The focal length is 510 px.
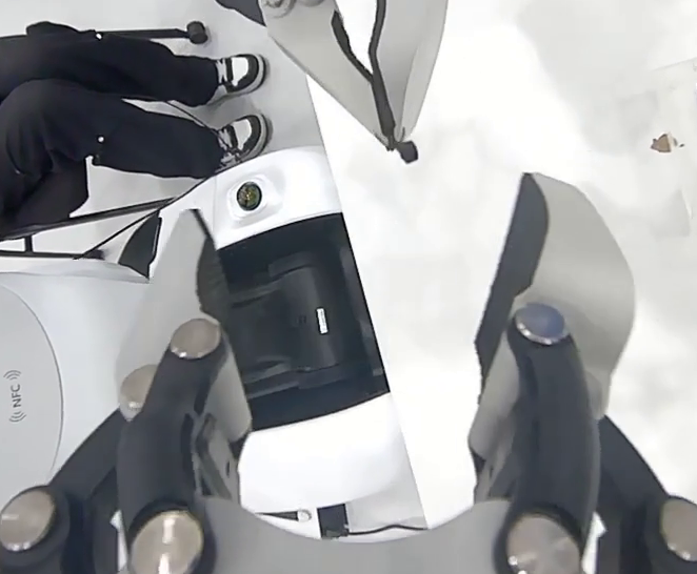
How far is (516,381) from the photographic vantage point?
0.08 metres

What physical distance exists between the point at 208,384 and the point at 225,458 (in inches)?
0.52

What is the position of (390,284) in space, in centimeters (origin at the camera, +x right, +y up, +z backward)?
(3.0, -0.2, -41.7)

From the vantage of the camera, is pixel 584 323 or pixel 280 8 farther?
pixel 280 8

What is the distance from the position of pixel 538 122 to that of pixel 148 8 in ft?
4.57

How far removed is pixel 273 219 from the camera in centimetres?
69.3

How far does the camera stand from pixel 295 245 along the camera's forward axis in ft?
2.44

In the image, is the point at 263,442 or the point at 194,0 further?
the point at 194,0

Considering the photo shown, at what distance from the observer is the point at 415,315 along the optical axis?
40.9 cm

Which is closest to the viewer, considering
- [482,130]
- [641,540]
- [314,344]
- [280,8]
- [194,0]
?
[641,540]

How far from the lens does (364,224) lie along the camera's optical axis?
423 mm

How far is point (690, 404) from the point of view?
12.20 inches

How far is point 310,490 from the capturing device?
2.902 ft

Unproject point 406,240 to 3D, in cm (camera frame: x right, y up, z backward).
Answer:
(4.2, 3.3, -40.4)

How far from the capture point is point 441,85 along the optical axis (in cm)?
36.6

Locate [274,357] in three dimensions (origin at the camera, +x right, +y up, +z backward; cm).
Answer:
(-11.9, -11.1, -81.9)

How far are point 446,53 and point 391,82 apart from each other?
272mm

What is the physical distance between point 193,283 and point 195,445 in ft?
0.10

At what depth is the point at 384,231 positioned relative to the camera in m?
0.41

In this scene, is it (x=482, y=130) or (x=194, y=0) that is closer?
(x=482, y=130)

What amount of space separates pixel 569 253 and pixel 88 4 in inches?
72.59

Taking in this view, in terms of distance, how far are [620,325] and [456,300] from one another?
30.7 cm

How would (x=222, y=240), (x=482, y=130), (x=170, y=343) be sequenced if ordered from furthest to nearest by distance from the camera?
(x=222, y=240) > (x=482, y=130) > (x=170, y=343)
